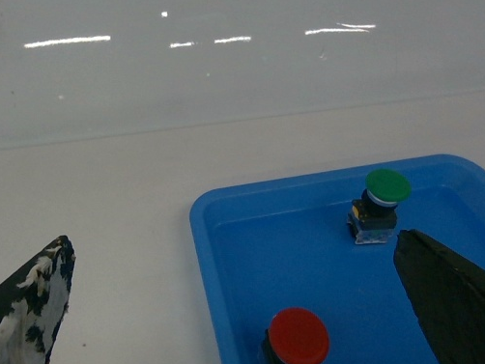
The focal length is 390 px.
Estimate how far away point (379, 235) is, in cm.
37.8
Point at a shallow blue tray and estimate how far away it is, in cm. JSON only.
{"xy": [275, 246], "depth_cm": 38.7}
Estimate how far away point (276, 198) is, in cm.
41.1
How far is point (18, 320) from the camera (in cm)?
7.5
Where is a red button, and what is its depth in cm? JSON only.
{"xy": [297, 333], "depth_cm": 25.2}
